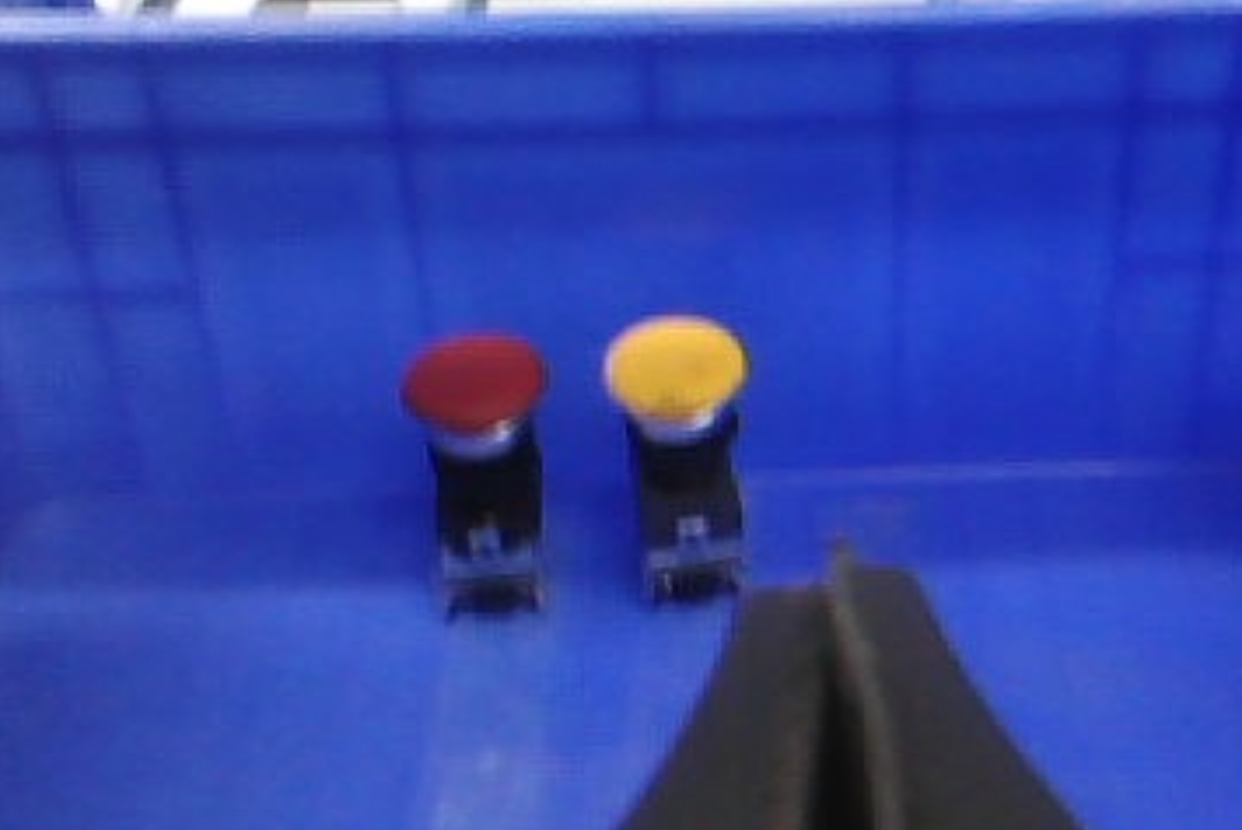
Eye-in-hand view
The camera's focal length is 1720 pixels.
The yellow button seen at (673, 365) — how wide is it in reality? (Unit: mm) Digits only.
38
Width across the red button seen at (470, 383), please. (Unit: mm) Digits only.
38
